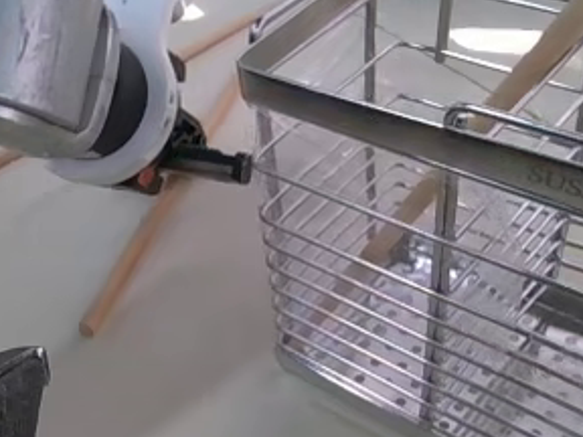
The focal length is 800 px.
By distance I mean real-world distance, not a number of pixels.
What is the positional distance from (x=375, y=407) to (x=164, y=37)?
154mm

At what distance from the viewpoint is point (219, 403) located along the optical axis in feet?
0.998

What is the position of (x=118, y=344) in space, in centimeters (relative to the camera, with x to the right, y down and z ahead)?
(-7.3, 5.3, 33.0)

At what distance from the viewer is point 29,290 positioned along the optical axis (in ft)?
1.178

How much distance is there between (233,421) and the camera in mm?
297

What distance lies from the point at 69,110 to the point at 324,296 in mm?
104

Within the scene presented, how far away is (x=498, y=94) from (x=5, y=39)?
0.140 meters

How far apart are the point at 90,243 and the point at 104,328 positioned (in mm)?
60

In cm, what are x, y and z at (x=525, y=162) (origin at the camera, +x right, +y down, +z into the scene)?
(4.9, -1.1, 18.0)

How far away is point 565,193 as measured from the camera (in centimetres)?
17.7

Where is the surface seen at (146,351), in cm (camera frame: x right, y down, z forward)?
(-6.0, 5.5, 32.7)

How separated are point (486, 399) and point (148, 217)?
188 millimetres

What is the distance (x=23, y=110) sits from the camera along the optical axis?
0.779 feet

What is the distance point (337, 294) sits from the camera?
0.261 meters

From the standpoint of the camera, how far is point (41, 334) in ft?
1.104

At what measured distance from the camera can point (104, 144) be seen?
28.3cm

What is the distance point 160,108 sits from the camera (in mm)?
291

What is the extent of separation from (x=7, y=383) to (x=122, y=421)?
22.6 cm
